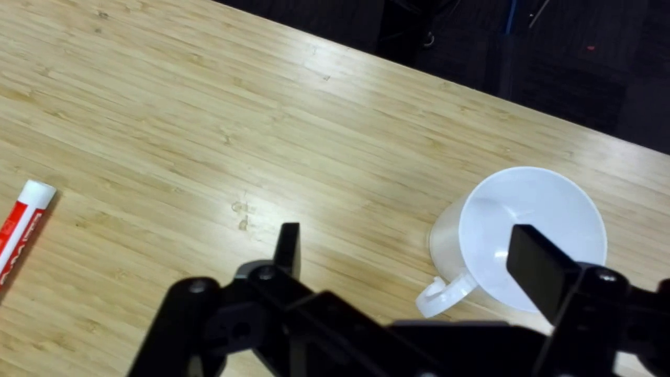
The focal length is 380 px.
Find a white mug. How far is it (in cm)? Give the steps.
Location: (526, 195)
Opposite edges: (419, 309), (585, 192)
Span in the image = √((585 − 419)² + (309 − 192)²) = 203 px
True span ≈ 10.3 cm
Depth = focal length × true span ÷ span in the image = 380 × 10.3 ÷ 203 = 19.3 cm
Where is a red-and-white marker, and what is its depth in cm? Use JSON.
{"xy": [38, 192], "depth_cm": 27.9}
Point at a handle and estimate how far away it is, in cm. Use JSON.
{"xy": [440, 295], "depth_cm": 19.8}
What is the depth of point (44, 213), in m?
0.290
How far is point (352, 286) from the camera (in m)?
0.271
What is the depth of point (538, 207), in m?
0.210
